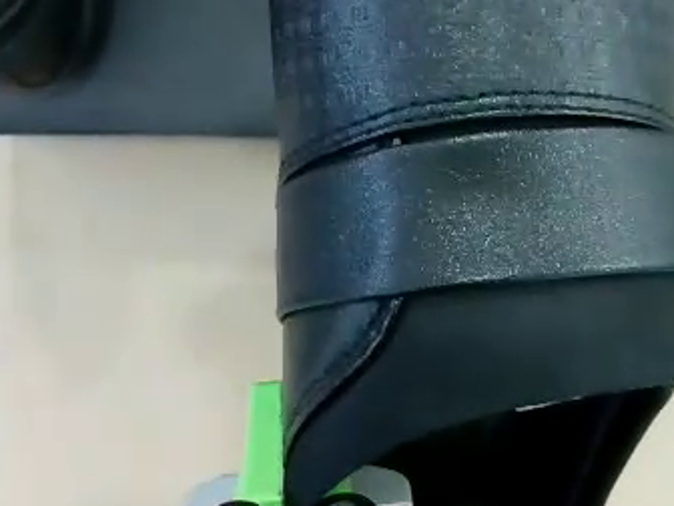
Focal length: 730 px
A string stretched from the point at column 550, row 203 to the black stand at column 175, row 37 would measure 26.1 cm.
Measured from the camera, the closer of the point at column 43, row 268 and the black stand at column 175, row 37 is the black stand at column 175, row 37.
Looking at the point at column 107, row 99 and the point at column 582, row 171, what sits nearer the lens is the point at column 582, row 171.
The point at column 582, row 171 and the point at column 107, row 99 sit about 27.9 cm from each other.
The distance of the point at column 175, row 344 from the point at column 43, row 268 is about 9.1 cm.
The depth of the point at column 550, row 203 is 10.1 cm.
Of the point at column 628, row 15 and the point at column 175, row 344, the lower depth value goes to the point at column 628, row 15.
